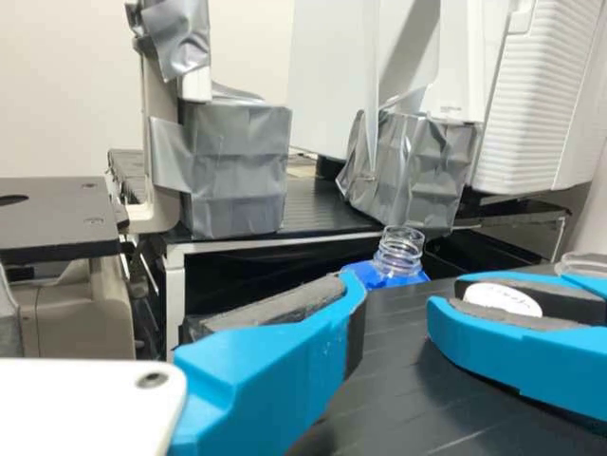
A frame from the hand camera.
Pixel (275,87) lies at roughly 40in from the camera.
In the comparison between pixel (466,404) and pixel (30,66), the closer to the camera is pixel (466,404).
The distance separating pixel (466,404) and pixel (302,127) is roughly 22in.
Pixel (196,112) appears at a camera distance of 12in.
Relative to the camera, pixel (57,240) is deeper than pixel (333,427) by 4in.
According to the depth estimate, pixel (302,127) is 26in from the camera.
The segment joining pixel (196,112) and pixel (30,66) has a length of 28in.
